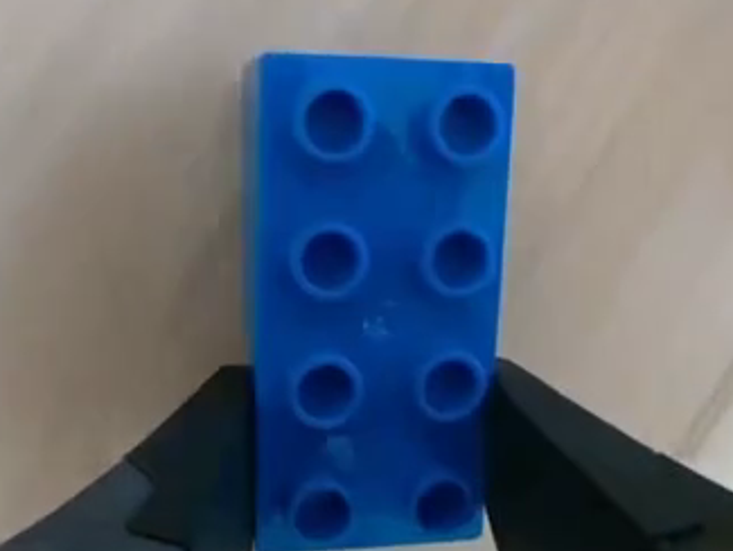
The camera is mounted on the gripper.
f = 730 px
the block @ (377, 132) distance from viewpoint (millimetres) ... 90
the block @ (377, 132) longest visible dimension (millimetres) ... 62
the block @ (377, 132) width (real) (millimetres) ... 32
